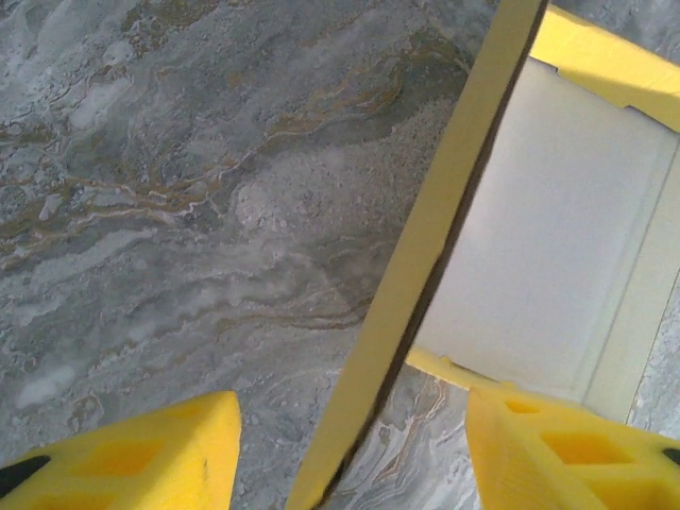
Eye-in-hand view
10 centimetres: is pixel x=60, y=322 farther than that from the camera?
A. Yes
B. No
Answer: A
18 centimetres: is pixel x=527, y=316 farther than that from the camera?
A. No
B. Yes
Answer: B
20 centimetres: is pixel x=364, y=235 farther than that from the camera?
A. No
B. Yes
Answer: B
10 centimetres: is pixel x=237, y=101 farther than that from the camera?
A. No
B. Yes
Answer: B
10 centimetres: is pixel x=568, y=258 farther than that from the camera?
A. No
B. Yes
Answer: B
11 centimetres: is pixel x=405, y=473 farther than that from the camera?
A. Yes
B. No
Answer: A
